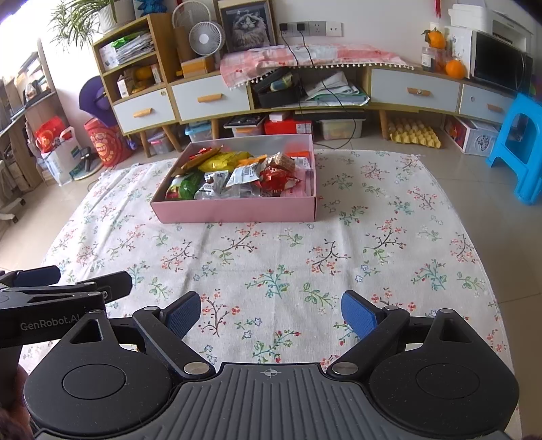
Along the viewing direction, how far away is the point at column 189, row 416? Give it in millimeters. Leave out the unit. 40
What's the depth to the point at column 355, row 361? Give it in millimeters. Leave out the unit. 59
Is the point at column 88, row 98 in excess of 480mm from the lens? Yes or no? yes
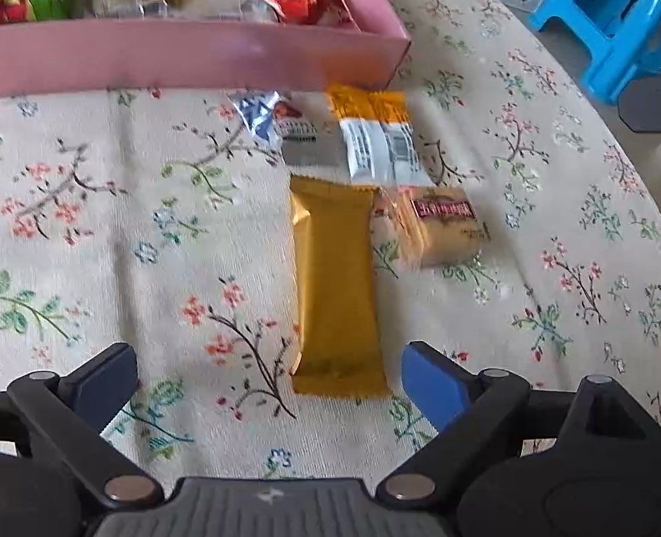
Along the viewing direction, how far away is the point at column 238, row 42? Give it in millimeters. Leave out the unit. 215
What's the depth to the point at column 594, row 364? Give it in millimeters. Leave out the unit. 233
Is the point at column 449, row 386 in excess of 200mm from the lens? Yes or no? no
